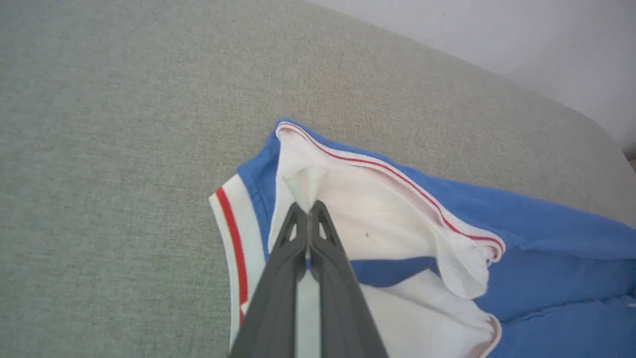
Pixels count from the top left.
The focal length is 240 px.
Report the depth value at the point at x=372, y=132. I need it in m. Maybe 0.207 meters.
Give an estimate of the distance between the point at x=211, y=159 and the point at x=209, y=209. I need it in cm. Around 3.3 centimeters, point to point.
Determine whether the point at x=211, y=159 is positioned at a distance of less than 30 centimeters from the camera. yes
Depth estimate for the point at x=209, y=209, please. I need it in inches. Depth: 5.6 inches.
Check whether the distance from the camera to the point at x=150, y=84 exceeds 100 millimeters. yes
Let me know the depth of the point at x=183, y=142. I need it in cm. Roughly 15.3 centimeters from the viewpoint.
